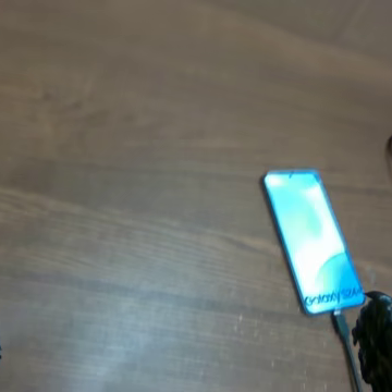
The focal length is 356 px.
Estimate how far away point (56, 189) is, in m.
0.340
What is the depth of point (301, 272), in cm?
36.2
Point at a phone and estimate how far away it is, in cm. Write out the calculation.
Location: (310, 240)
Edges: (289, 170), (335, 310)
Size in pixels = sqrt((335 - 289)**2 + (310 - 170)**2) = 147 px
True size ~ 15.9 cm
Distance from the camera = focal length * true size / size in pixels = 356 * 15.9 / 147 = 38.5 cm
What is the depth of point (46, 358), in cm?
27.7
